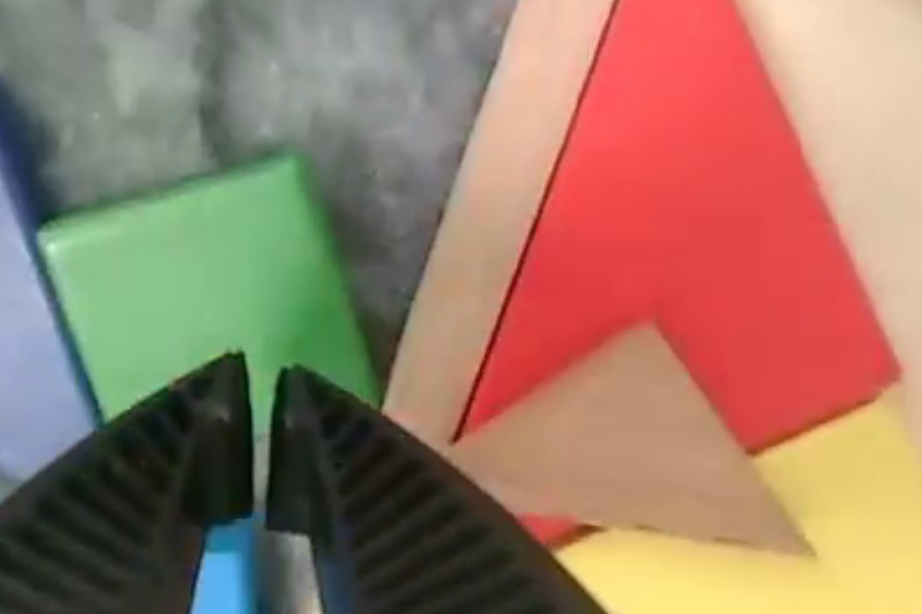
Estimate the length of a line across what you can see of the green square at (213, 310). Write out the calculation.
Actual size ≈ 3.7 cm
Endpoints: (74, 352), (342, 272)
Size in the image = √((342 − 74)² + (352 − 272)²) = 280 px
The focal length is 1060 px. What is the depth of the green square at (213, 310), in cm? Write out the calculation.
Depth = focal length × actual size ÷ size in the image = 1060 × 3.7 ÷ 280 = 14.0 cm
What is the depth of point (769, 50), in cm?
13.3
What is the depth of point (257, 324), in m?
0.135
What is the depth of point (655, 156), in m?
0.129
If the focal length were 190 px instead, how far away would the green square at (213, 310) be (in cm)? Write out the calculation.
Depth = focal length × actual size ÷ size in the image = 190 × 3.7 ÷ 280 = 2.5 cm
